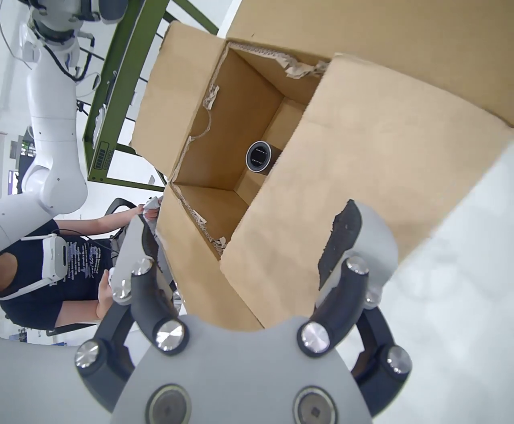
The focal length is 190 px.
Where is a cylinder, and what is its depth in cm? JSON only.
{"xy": [258, 157], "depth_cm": 32.3}
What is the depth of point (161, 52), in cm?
30.3
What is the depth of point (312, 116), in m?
0.159
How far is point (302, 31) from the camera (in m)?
0.169
